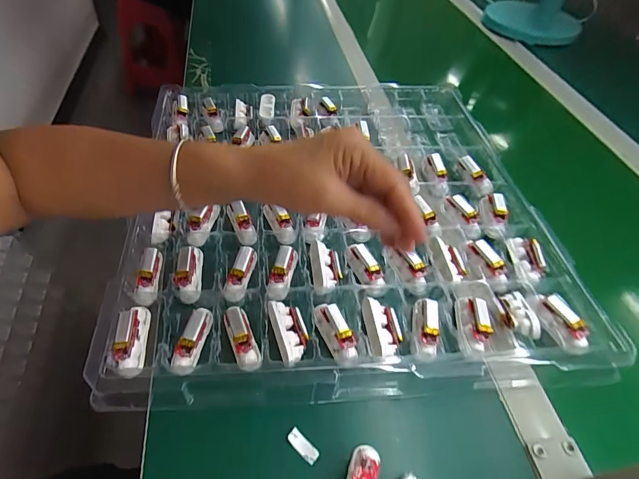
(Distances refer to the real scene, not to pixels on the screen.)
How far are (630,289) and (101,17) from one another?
3.076m

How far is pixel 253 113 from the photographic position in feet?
1.768

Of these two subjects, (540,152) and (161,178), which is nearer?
(161,178)

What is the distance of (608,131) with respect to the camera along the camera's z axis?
1.159m

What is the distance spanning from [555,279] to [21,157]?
1.640 feet

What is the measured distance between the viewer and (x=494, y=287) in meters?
0.401

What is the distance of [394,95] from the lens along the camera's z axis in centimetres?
60.5

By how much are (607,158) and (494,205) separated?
1.139 metres

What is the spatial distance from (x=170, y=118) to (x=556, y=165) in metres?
1.368

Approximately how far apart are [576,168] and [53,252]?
5.547ft

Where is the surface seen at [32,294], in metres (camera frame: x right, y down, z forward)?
(-0.642, 0.123, 0.764)

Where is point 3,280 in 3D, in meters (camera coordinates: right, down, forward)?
(-0.639, 0.084, 0.683)

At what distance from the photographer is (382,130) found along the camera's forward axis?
582 mm

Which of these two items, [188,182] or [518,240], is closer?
[188,182]

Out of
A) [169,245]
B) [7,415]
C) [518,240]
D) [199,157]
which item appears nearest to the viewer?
[199,157]

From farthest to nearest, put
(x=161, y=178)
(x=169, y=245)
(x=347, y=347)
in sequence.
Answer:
(x=169, y=245) > (x=347, y=347) > (x=161, y=178)

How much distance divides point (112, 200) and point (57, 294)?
2.405 ft

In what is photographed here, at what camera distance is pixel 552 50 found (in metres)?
0.921

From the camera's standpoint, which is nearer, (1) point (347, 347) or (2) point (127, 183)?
(2) point (127, 183)

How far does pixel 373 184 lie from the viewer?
0.850 feet

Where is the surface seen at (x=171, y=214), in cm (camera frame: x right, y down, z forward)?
(-16.9, -2.8, 40.5)

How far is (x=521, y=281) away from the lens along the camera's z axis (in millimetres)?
391

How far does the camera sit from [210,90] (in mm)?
569
